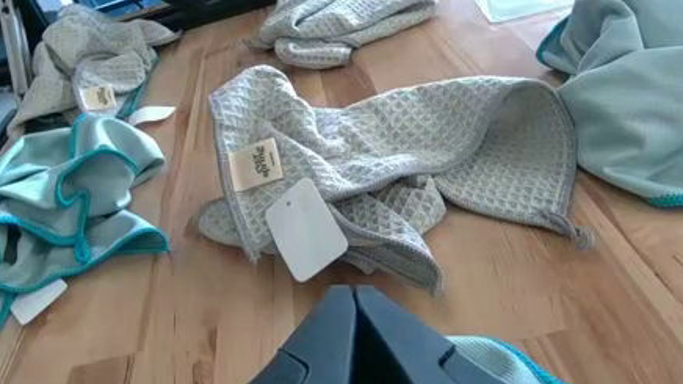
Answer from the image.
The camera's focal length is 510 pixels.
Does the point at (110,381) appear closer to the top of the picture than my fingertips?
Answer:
no
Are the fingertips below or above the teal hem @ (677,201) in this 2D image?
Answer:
below
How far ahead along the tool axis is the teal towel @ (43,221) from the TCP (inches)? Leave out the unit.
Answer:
9.2
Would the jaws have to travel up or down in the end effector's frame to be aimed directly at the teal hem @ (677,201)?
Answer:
down
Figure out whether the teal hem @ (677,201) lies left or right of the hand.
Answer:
right
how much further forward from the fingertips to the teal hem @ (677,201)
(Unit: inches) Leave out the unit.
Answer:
5.9
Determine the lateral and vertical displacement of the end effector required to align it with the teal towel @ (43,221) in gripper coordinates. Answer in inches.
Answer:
7.8 left and 2.7 down
